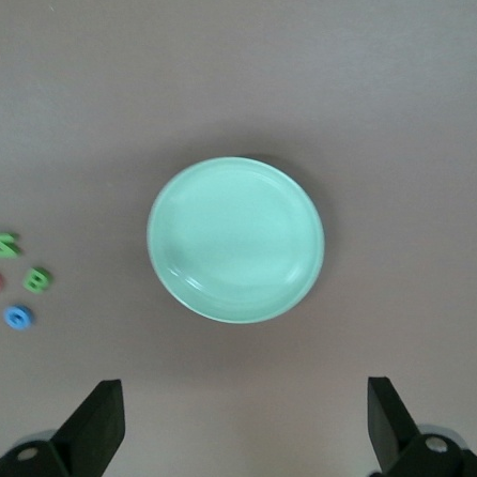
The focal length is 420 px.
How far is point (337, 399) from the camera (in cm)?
55.4
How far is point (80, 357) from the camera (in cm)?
56.3
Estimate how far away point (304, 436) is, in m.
0.578
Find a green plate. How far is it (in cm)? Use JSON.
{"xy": [235, 243], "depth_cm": 49.1}
